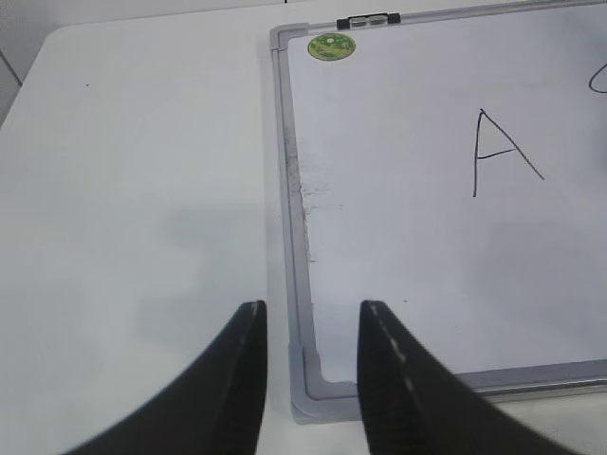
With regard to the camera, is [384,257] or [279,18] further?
[279,18]

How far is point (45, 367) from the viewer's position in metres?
0.334

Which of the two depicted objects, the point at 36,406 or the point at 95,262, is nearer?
the point at 36,406

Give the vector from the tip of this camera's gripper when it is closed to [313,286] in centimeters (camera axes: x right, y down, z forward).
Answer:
(0.5, 2.1, 23.3)

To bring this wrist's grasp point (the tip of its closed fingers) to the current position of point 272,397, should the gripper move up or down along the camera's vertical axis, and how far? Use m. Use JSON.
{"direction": "down", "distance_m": 0.087}

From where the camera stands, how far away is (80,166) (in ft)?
1.528

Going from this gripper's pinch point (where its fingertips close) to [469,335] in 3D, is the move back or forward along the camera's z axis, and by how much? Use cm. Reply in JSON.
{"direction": "forward", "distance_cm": 20.0}

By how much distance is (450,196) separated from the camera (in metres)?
0.398

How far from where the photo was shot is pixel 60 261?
393 mm

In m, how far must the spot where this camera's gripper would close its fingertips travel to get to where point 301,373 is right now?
0.204

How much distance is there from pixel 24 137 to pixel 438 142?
0.428 metres

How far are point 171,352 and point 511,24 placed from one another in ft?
1.700

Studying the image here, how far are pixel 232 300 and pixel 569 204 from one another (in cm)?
28.2

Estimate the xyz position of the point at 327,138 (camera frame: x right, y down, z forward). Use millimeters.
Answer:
(23, -72, 455)

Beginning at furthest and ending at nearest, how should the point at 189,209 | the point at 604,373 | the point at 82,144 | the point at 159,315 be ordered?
1. the point at 82,144
2. the point at 189,209
3. the point at 159,315
4. the point at 604,373

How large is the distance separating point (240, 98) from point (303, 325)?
28.6 centimetres

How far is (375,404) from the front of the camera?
9.7cm

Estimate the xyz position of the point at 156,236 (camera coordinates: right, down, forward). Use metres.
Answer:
(-0.127, 0.021, 0.402)

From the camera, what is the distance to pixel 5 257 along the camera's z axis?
0.400 meters

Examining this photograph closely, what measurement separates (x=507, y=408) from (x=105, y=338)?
279mm

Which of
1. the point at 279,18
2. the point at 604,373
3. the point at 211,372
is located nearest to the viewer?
the point at 211,372

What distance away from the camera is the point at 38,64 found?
0.591 metres

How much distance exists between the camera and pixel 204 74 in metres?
0.550

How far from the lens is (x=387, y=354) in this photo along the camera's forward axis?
89mm

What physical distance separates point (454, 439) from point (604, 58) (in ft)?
1.862

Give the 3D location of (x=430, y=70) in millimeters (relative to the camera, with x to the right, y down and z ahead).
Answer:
(138, -155, 513)
